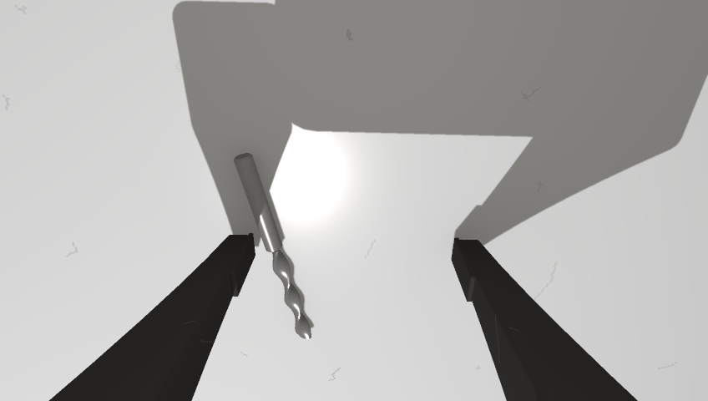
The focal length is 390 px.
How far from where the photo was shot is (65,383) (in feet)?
0.604

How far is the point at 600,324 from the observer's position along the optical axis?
161 millimetres

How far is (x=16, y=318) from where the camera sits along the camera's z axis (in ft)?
0.543

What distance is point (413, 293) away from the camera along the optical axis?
0.510 feet

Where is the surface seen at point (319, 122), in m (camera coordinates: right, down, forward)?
(-0.011, -0.025, 0.124)

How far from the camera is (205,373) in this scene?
0.587 ft

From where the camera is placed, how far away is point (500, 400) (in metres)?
0.184

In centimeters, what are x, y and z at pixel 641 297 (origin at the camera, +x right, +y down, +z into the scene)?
(11.4, 3.8, 15.4)

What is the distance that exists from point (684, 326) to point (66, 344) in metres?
0.263

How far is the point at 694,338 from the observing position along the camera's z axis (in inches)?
6.46

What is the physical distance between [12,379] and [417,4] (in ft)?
0.777

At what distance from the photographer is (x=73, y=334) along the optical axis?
169 millimetres

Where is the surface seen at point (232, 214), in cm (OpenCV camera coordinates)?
(-4.3, 0.5, 14.0)

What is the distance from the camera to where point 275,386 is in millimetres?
182
